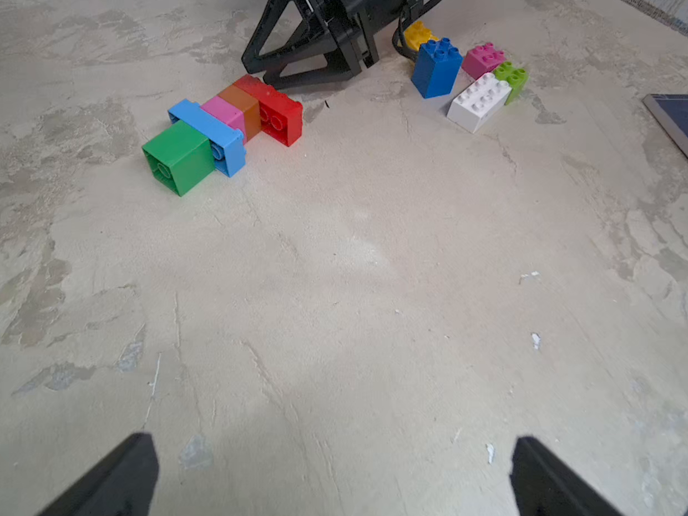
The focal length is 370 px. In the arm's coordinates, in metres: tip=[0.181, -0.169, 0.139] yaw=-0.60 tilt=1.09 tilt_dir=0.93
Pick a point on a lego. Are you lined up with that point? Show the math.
Lego: at (438, 62)
Going straight down, the gripper lands at: (321, 490)
Gap right in the image ≈ 0.100 m
Gap up in the image ≈ 0.322 m
Image right, in the arm's axes = (cos(yaw), sin(yaw)) = (cos(-0.60), sin(-0.60)) = (0.825, -0.565)
Image up, in the arm's axes = (-sin(yaw), cos(yaw)) = (0.565, 0.825)
Move = gap right * image right + gap up * image up = 0.100 * (0.825, -0.565) + 0.322 * (0.565, 0.825) = (0.264, 0.209) m
New position = tip + move = (0.181, -0.169) + (0.264, 0.209) = (0.445, 0.040) m
Distance to move = sqrt(0.264^2 + 0.209^2) = 0.337 m
Lined up (within 0.02 m)? 0.337 >= 0.02, so no
